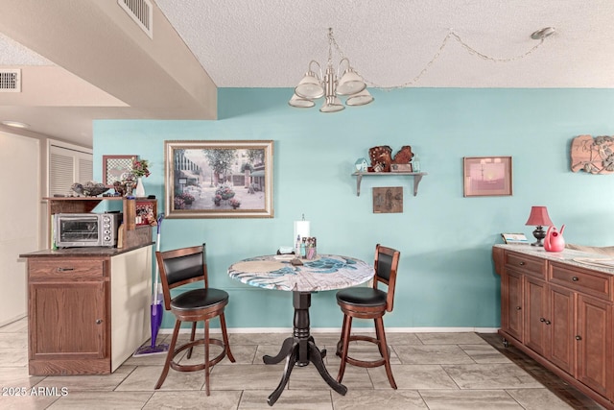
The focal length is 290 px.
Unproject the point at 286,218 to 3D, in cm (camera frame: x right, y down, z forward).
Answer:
(-22, 14, 305)

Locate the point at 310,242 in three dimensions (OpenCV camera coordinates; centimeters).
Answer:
(3, 32, 247)

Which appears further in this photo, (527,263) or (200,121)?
(200,121)

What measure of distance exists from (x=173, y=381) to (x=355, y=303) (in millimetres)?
1503

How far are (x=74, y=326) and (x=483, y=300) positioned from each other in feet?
12.3

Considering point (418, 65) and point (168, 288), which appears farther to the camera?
point (418, 65)

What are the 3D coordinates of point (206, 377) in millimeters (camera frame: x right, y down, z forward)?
(-707, 1218, 2037)

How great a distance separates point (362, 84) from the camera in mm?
1741

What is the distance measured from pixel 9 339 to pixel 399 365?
3.79 meters

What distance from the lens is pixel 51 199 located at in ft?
8.00

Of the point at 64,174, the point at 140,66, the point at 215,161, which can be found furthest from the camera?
the point at 64,174

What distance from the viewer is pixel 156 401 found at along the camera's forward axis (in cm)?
197

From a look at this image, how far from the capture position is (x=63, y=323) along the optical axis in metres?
2.24

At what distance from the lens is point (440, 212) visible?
306 cm

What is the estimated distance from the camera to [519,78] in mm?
2820

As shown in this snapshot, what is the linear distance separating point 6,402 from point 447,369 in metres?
3.22

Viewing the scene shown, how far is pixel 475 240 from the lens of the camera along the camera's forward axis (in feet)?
10.0

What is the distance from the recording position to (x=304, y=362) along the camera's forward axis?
89.7 inches

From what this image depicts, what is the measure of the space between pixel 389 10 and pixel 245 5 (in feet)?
3.01

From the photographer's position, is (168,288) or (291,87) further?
(291,87)

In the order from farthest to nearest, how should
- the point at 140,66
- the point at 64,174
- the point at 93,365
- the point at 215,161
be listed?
the point at 64,174 > the point at 215,161 > the point at 93,365 > the point at 140,66

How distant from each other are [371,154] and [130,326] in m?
2.76

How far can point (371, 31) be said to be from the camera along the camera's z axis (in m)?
2.06
